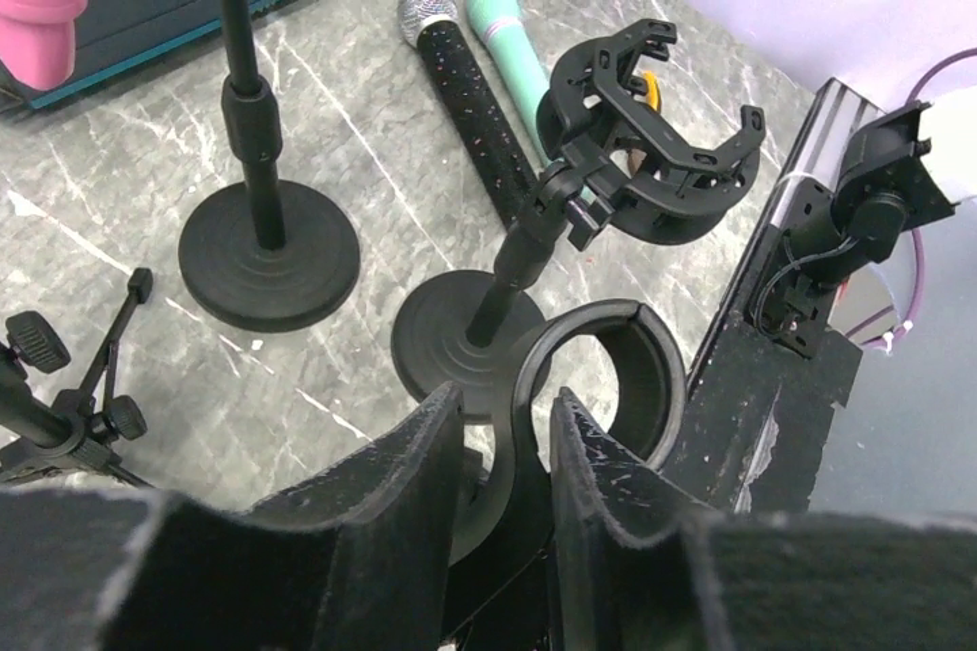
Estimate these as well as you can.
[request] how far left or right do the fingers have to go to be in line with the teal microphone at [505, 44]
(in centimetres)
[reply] left by 1.9
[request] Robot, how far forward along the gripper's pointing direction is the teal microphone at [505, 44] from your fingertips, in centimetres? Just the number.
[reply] 42.1
